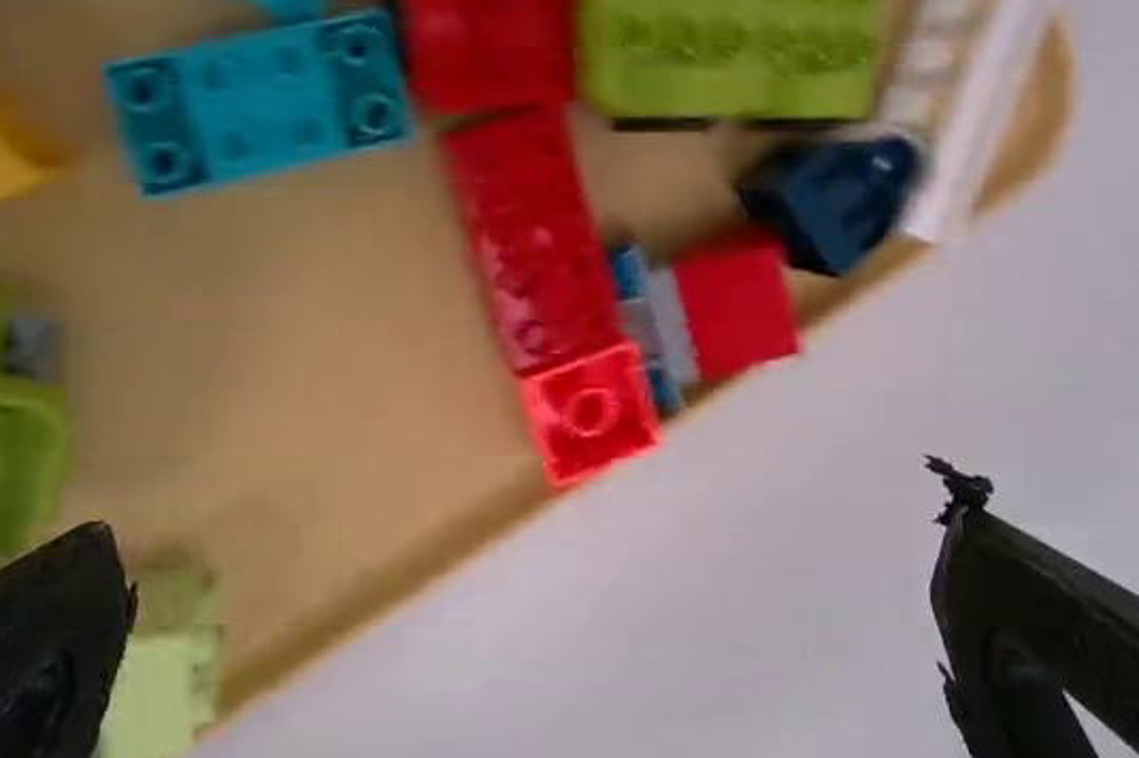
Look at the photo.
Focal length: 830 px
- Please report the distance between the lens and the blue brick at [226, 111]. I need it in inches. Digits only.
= 7.5
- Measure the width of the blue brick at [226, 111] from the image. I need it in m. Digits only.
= 0.032
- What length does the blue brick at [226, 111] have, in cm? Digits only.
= 6.5
